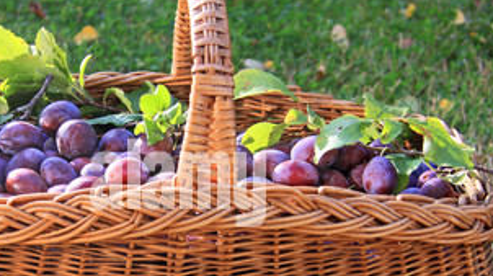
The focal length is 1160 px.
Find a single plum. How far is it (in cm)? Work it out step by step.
Position in the image: (309, 152)
Endpoints: (293, 146), (335, 160)
Size in pixels = √((335 − 293)² + (160 − 146)²) = 44 px
True size ≈ 3.6 cm
Depth = focal length × true size / size in pixels = 1160 × 3.6 / 44 = 94.9 cm
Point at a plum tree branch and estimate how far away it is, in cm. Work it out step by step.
Position in the image: (35, 100)
Endpoints: (18, 118), (51, 75)
Size in pixels = √((51 − 18)² + (118 − 75)²) = 54 px
True size ≈ 4.5 cm
Depth = focal length × true size / size in pixels = 1160 × 4.5 / 54 = 96.7 cm
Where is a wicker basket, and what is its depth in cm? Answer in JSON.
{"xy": [208, 267], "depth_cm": 83.4}
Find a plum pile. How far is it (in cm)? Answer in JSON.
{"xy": [139, 164], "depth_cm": 87.6}
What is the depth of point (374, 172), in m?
0.91
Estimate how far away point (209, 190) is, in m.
0.81
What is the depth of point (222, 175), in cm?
81.2
